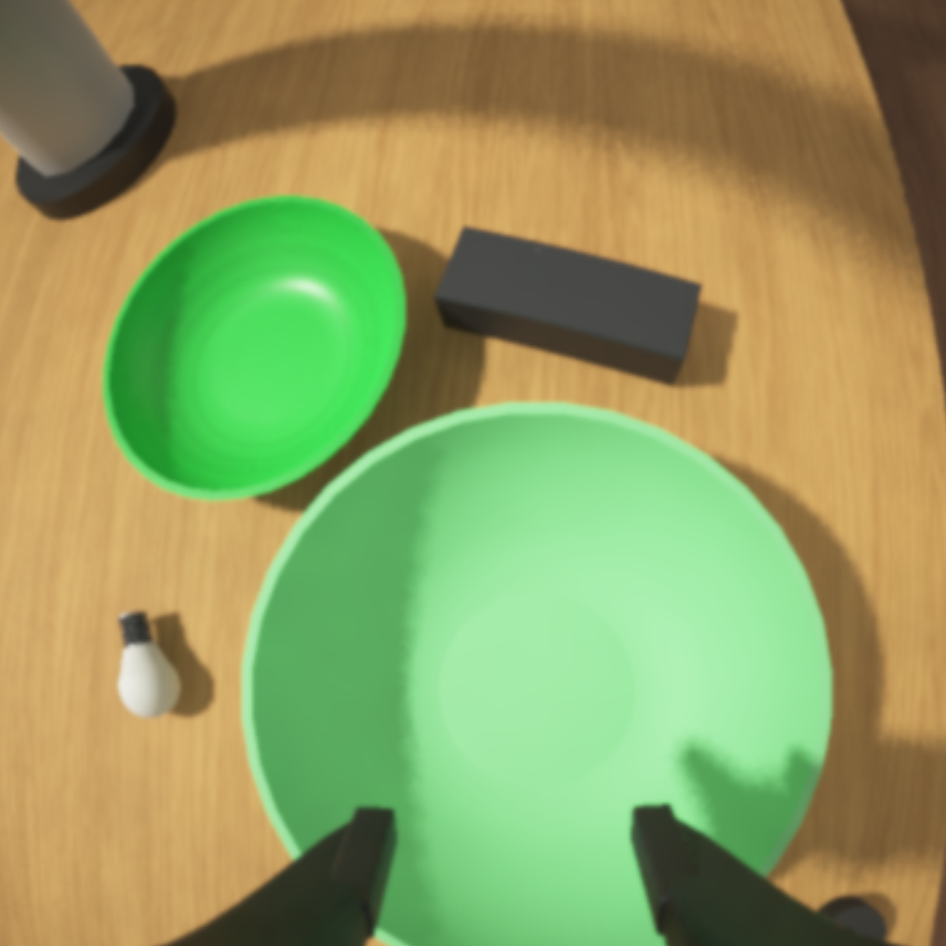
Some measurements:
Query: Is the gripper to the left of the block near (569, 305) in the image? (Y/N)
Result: Y.
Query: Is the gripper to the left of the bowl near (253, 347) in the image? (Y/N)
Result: N.
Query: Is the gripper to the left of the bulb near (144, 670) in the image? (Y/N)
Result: N.
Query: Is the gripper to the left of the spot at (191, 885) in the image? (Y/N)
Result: N.
